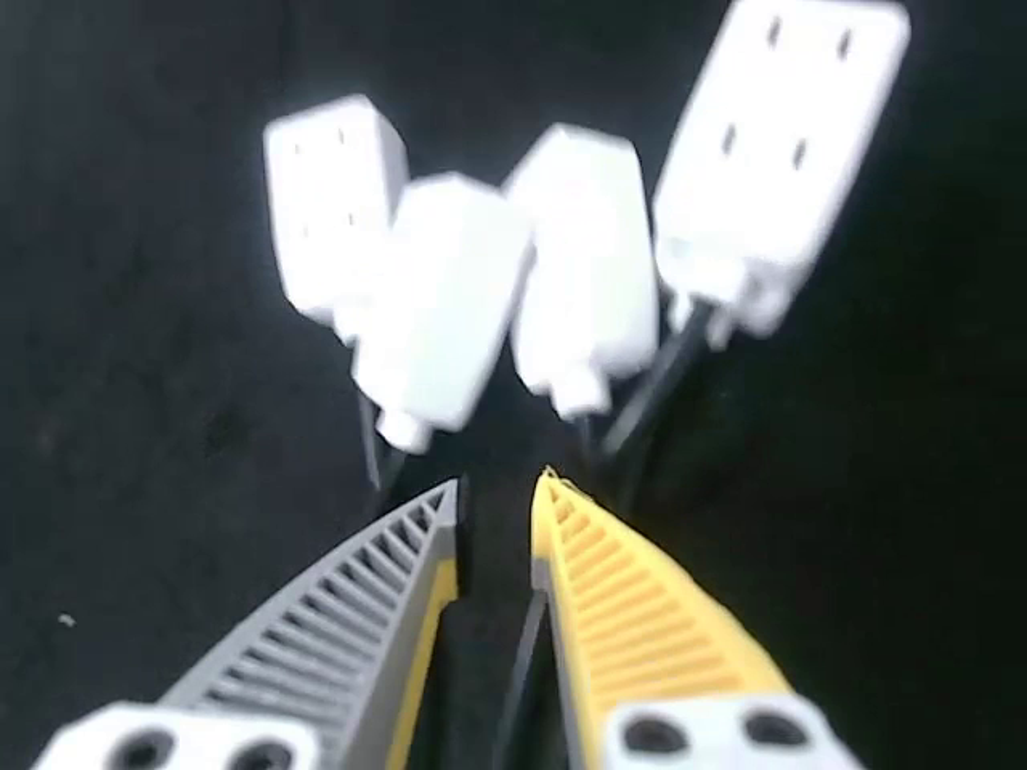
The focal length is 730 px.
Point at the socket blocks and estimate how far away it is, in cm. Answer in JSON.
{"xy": [584, 267], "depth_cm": 14.3}
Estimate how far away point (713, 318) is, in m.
0.142
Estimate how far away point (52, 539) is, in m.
0.194
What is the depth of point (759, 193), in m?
0.129
